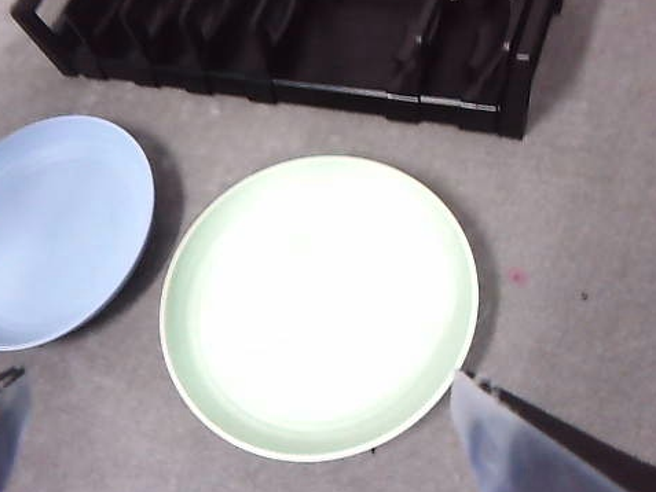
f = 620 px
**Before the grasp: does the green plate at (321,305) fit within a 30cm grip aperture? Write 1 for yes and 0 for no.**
1

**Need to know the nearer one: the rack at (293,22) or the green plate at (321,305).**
the green plate

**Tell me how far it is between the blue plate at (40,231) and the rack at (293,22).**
around 26.2cm

